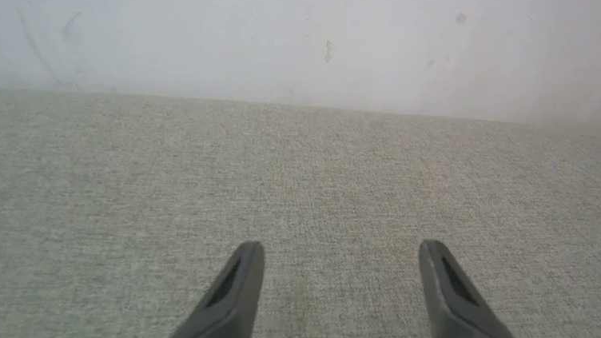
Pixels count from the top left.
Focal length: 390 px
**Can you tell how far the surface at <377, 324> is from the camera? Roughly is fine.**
It's roughly 0.15 m from the lens.

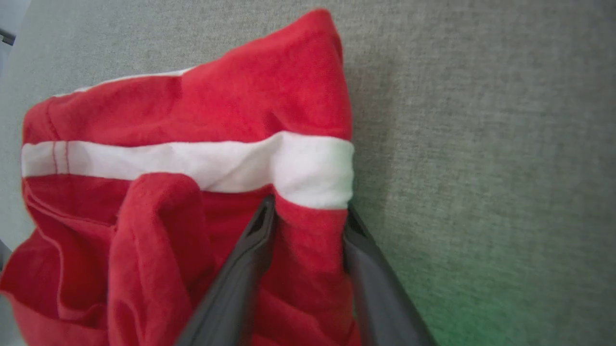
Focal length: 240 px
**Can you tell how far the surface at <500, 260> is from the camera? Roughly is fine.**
It's roughly 0.08 m from the lens.

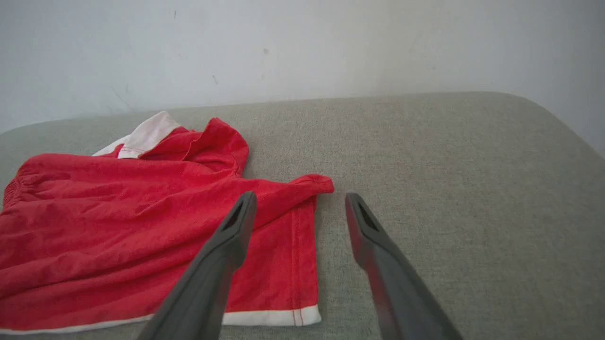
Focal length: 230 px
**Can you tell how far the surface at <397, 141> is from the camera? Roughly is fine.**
It's roughly 0.27 m from the lens.

